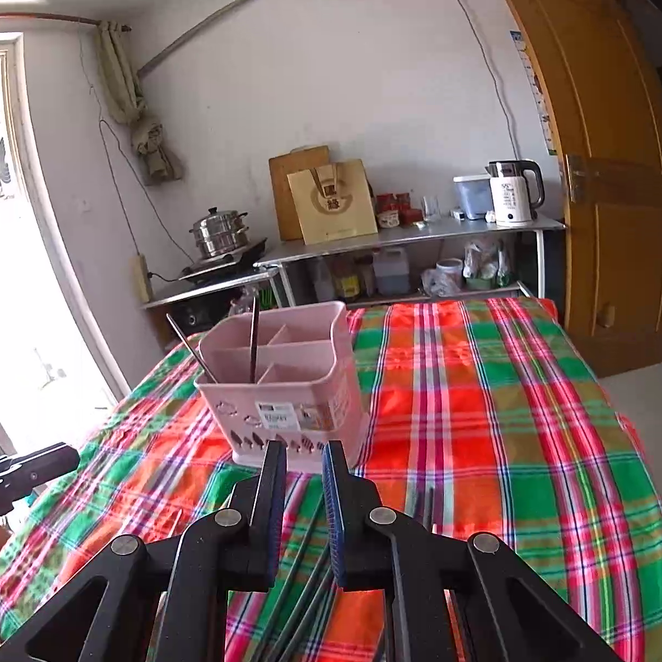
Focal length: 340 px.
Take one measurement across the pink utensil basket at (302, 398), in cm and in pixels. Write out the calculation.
Actual size ≈ 17.2 cm
Edges: (264, 312), (293, 470)
Size in the image = √((293 − 264)² + (470 − 312)²) = 161 px
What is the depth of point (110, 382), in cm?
141.0
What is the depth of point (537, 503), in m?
0.21
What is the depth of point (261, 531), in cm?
7.5
